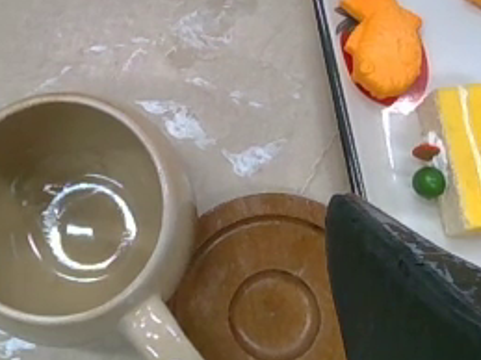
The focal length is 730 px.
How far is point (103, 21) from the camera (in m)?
0.38
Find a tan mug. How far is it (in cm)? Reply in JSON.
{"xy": [65, 199], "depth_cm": 33.9}
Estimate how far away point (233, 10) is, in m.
0.37
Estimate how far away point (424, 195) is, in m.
0.32
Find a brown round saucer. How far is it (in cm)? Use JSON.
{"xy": [251, 305], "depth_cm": 32.5}
